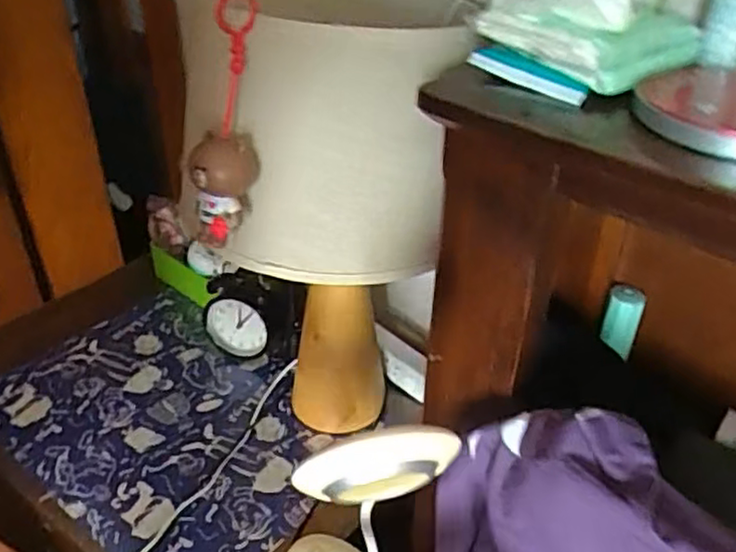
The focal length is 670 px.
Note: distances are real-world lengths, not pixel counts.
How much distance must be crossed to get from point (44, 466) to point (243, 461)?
8.43 inches

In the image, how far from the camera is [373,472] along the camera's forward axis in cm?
31.1

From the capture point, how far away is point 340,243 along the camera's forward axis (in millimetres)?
561

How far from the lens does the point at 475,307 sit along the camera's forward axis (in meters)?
0.551

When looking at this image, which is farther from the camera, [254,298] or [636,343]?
[254,298]

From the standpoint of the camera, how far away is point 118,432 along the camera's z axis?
2.646 ft

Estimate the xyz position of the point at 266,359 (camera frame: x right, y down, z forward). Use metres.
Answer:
(-0.134, 0.111, 0.900)

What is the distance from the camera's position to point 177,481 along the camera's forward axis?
751 millimetres

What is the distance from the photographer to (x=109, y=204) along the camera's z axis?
205.6 cm

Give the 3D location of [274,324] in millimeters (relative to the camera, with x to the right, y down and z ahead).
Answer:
(-130, 69, 952)

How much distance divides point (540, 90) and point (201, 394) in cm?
59.2

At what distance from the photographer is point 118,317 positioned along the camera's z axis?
0.964 metres

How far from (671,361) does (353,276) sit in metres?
0.323

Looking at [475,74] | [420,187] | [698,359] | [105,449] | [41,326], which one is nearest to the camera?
[475,74]

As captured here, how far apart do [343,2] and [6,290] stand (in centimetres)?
129.8

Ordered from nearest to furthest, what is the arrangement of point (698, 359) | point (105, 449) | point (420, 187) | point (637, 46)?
1. point (637, 46)
2. point (420, 187)
3. point (698, 359)
4. point (105, 449)

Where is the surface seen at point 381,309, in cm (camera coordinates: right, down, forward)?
(1.9, 4.6, 91.1)

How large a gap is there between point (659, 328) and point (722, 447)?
121 mm

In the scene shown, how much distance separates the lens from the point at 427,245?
1.907ft

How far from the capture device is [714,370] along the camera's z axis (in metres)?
0.602

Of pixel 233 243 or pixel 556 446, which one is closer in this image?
pixel 556 446

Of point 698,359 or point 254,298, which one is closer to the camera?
point 698,359

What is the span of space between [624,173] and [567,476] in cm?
21.0
